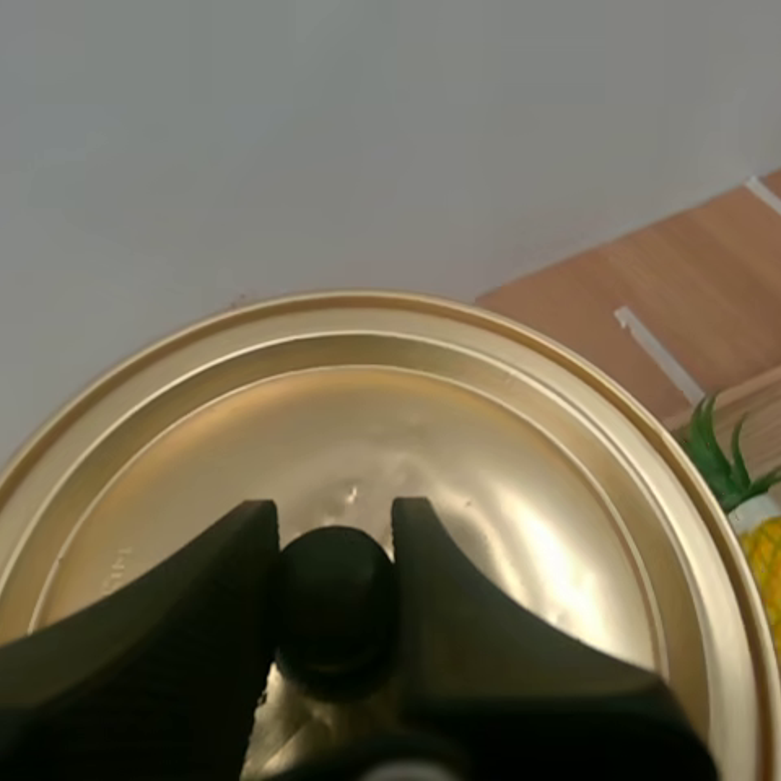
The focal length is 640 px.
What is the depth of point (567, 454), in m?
0.166
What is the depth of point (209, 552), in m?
0.099
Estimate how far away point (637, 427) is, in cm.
16.3
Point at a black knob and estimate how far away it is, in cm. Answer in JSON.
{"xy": [337, 581], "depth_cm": 11.4}
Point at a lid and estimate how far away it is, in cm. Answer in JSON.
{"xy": [329, 405], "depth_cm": 17.8}
